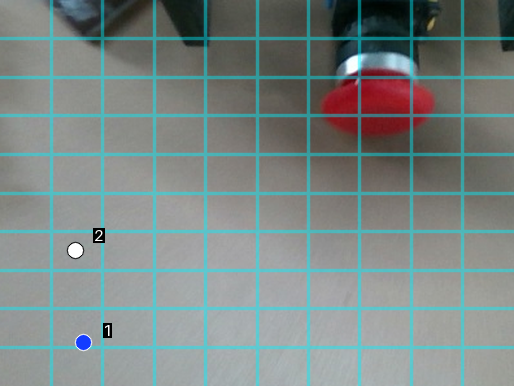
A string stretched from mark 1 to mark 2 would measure 3.3 centimetres.
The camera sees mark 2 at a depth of 19.1 centimetres.
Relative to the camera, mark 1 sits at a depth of 18.5 centimetres.
